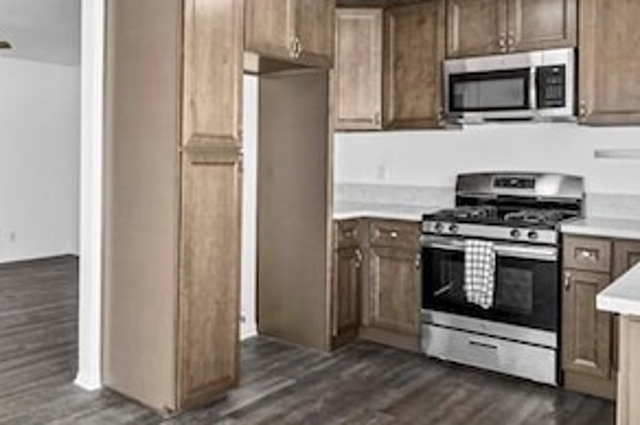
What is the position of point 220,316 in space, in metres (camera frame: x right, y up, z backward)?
(-0.57, -0.56, -3.52)

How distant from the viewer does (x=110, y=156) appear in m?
3.44

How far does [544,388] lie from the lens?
412cm

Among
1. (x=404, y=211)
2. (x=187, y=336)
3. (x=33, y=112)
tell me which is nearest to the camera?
(x=187, y=336)

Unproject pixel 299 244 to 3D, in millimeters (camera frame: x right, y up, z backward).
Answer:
(-174, -207, -4471)

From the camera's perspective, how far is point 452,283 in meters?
4.33

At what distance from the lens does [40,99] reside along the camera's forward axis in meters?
7.48

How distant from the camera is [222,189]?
344 centimetres

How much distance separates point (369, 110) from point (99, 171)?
212 centimetres

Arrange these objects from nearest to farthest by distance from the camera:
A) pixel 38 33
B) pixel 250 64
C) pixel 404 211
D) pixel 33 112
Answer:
pixel 250 64
pixel 404 211
pixel 38 33
pixel 33 112

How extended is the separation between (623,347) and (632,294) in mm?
159

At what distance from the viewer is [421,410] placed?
3.66 metres

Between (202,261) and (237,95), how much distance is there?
0.93 metres

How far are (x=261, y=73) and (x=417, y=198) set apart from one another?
1.55 meters

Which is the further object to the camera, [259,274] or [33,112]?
[33,112]

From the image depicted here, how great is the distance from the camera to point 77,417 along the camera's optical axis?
3209mm

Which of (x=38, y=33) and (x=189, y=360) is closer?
(x=189, y=360)

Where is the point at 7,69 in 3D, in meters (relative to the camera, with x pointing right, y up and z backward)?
(-3.81, 1.74, -7.05)

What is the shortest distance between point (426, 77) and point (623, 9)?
1.20m

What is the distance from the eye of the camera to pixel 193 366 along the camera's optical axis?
335 centimetres

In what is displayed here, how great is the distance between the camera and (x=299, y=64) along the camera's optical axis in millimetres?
4017

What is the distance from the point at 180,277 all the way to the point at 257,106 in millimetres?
1843

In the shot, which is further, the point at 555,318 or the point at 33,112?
the point at 33,112
